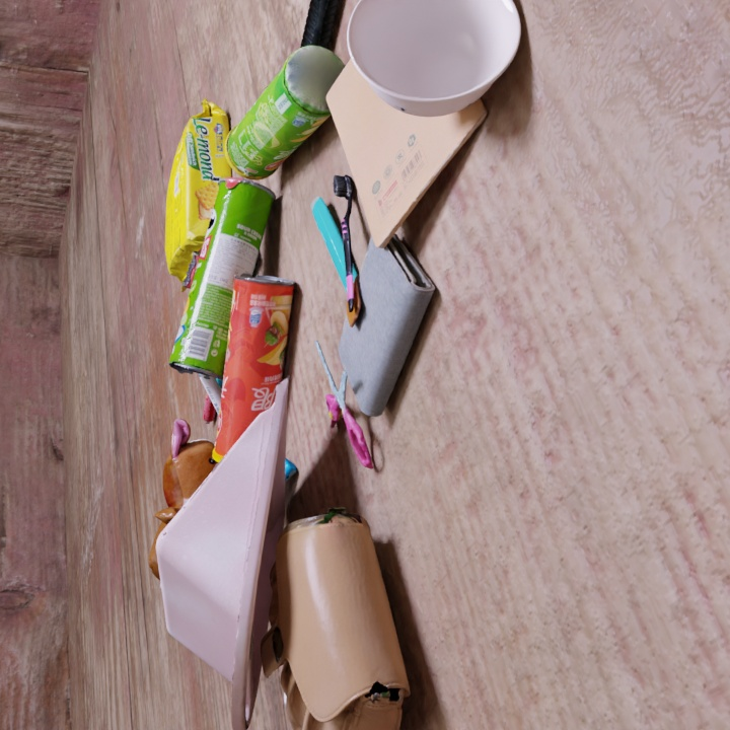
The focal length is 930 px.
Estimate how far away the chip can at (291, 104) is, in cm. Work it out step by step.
Edges: (333, 52), (237, 175)
Physical span across the line of sight ≈ 16.8 cm
Span in the image = √((333 - 237)² + (175 - 52)²) = 156 px
Depth = focal length × physical span / span in the image = 930 × 16.8 / 156 = 100.2 cm
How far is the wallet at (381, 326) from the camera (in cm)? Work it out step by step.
Edges: (411, 251), (353, 396)
Physical span across the line of sight ≈ 13.4 cm
Span in the image = √((411 - 353)² + (396 - 251)²) = 156 px
Depth = focal length × physical span / span in the image = 930 × 13.4 / 156 = 79.9 cm
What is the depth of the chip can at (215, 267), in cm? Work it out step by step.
Edges: (254, 181), (191, 372)
Physical span across the line of sight ≈ 23.8 cm
Span in the image = √((254 - 191)² + (372 - 181)²) = 201 px
Depth = focal length × physical span / span in the image = 930 × 23.8 / 201 = 110.1 cm
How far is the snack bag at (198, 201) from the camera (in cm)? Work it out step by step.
Edges: (226, 112), (169, 272)
Physical span across the line of sight ≈ 25.0 cm
Span in the image = √((226 - 169)² + (272 - 112)²) = 170 px
Depth = focal length × physical span / span in the image = 930 × 25.0 / 170 = 136.8 cm
